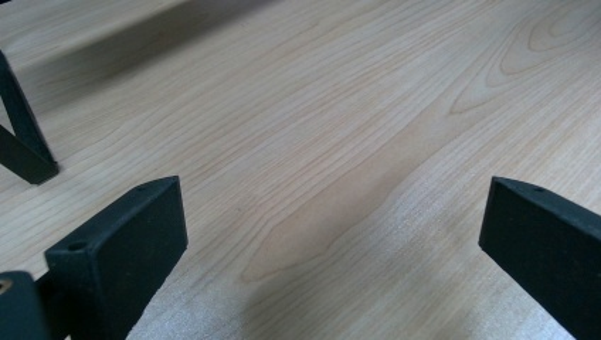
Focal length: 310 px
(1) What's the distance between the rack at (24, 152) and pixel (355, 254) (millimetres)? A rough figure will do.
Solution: Around 150 mm.
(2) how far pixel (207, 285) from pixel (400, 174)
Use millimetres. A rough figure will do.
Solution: Around 84 mm.
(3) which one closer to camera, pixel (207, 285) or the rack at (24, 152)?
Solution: Pixel (207, 285).
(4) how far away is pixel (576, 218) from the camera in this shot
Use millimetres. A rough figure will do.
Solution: Around 62 mm.
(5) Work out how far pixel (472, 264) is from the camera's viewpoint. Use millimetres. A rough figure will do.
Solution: Around 100 mm.
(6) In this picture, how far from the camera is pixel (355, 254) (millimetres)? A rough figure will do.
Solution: Around 107 mm.
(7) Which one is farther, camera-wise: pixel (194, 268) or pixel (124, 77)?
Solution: Pixel (124, 77).
